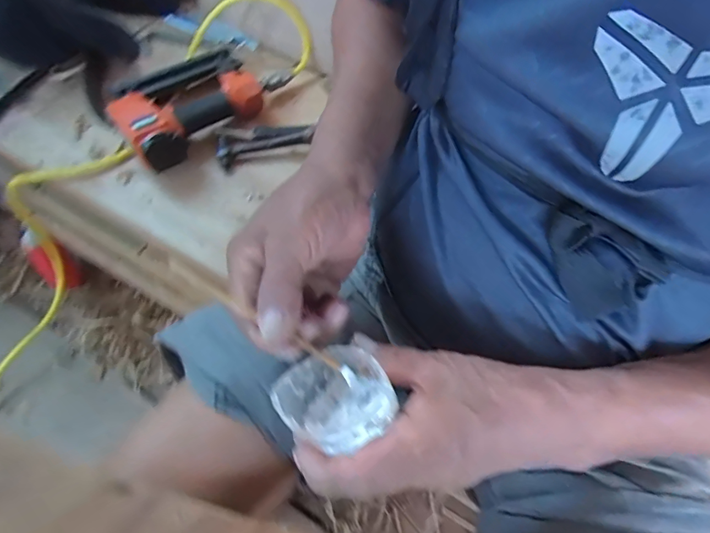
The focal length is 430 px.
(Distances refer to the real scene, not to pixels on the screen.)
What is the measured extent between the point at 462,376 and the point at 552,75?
15.0 centimetres

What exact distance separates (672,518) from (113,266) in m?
0.778

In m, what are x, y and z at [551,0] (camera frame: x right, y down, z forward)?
(0.077, -0.104, 0.169)

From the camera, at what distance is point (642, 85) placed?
0.548 feet

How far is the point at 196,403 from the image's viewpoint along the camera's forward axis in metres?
0.300

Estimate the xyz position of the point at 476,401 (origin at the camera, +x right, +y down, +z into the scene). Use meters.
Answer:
(0.061, 0.067, 0.215)

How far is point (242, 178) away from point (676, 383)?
1.690 feet

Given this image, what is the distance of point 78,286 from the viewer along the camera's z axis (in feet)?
2.744

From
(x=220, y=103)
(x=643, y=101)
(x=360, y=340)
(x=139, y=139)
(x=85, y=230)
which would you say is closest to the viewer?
(x=643, y=101)

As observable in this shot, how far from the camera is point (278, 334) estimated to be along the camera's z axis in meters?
0.225

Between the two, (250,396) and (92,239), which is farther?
(92,239)

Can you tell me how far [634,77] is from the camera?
167 millimetres

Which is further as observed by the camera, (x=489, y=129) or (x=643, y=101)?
(x=489, y=129)

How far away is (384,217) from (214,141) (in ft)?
1.274

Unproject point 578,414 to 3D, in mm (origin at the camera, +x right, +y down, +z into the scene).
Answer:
(116, 77, 225)

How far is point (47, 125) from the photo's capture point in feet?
2.041

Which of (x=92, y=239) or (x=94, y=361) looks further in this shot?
(x=94, y=361)

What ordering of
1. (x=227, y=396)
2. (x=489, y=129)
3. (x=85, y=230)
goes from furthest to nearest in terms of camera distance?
(x=85, y=230)
(x=227, y=396)
(x=489, y=129)

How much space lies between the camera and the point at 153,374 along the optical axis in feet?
2.541

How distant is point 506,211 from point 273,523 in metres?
0.227

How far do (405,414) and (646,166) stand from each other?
15.7 cm

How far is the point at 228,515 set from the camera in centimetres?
24.5

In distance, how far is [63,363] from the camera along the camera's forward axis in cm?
74.0
